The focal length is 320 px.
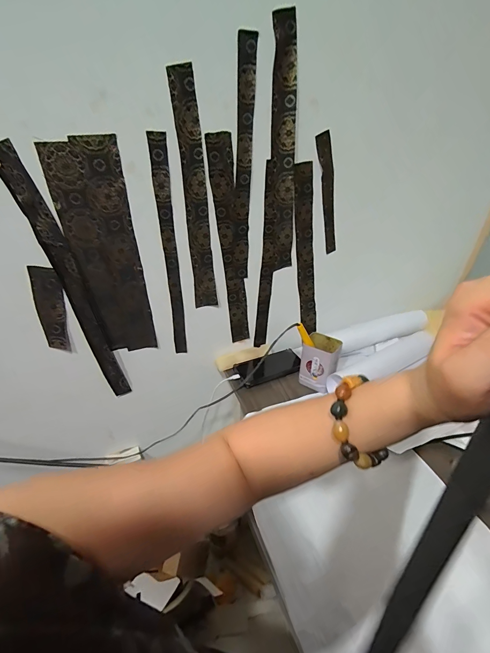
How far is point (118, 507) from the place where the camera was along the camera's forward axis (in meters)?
0.246

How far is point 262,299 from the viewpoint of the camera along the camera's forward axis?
75.5cm

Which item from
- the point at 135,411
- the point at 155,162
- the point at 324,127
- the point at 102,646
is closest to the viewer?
the point at 102,646

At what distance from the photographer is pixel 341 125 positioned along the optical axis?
0.624m

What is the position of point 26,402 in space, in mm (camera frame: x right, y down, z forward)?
(-467, 163, 675)

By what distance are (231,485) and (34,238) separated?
0.508 meters

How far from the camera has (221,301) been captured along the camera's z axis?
0.713m

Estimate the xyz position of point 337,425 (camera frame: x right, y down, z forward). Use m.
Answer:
(0.075, 0.080, 0.255)

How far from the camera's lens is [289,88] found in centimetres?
53.4

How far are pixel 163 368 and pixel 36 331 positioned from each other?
10.59 inches

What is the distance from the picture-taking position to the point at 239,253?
66.7cm

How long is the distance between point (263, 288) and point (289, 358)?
21.6 cm

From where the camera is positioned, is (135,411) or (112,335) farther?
(135,411)

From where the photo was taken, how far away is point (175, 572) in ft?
2.453

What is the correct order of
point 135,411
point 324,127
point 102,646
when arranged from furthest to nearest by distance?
point 135,411 → point 324,127 → point 102,646

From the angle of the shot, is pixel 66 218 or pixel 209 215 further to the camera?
pixel 209 215

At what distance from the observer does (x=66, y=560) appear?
195mm

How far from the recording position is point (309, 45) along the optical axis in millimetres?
526

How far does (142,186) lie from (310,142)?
32.3 centimetres

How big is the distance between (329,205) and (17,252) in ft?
1.980

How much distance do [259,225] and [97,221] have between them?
0.303m

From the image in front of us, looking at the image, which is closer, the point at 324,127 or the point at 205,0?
the point at 205,0

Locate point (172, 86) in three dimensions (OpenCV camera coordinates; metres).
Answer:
(-0.111, -0.366, 0.482)
